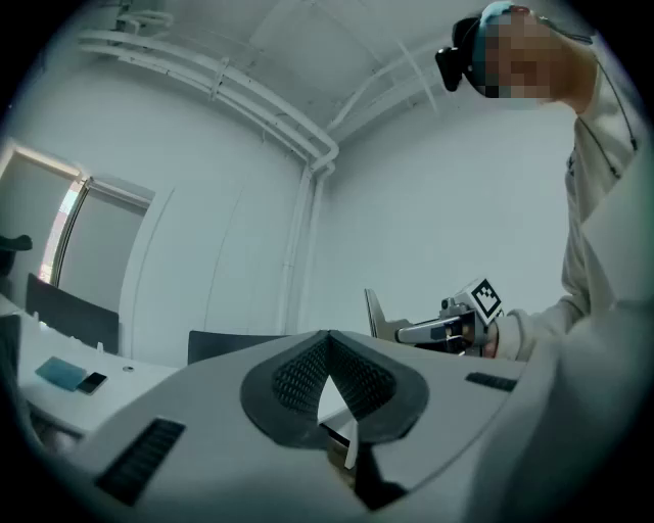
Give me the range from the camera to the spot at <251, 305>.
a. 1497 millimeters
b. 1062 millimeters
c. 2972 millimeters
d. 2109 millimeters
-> b
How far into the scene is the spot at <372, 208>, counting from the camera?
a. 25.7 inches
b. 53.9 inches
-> b
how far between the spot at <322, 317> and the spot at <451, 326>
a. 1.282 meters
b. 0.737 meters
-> a
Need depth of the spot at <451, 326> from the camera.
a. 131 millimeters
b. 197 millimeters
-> b
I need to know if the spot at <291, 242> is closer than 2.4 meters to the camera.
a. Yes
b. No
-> a
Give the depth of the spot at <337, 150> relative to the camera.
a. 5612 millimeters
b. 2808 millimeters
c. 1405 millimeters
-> c
